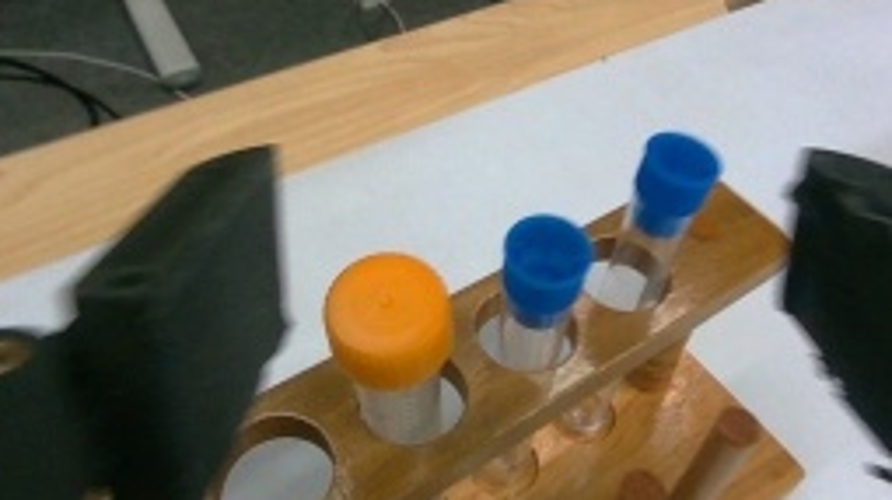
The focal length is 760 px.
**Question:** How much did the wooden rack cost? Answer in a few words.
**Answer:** Can't tell from the photo

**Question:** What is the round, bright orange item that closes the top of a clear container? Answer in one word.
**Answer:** Cap

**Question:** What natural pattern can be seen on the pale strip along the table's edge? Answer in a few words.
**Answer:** Wood grain

**Question:** Which has the lower depth value, the orange-capped tube at 393,337 or the wooden rack at 701,260?
**Answer:** The orange-capped tube.

